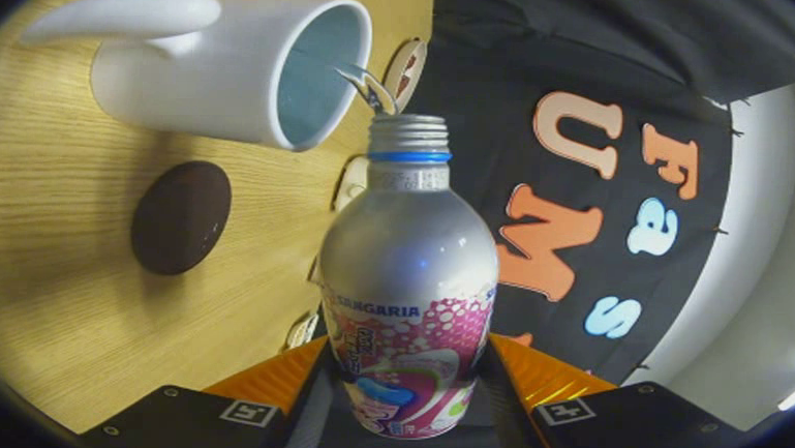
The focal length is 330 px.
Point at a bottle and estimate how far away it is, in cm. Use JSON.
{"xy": [406, 259], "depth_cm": 9.5}
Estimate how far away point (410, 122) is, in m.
0.10
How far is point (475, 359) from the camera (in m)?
0.12
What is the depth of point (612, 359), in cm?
80.2
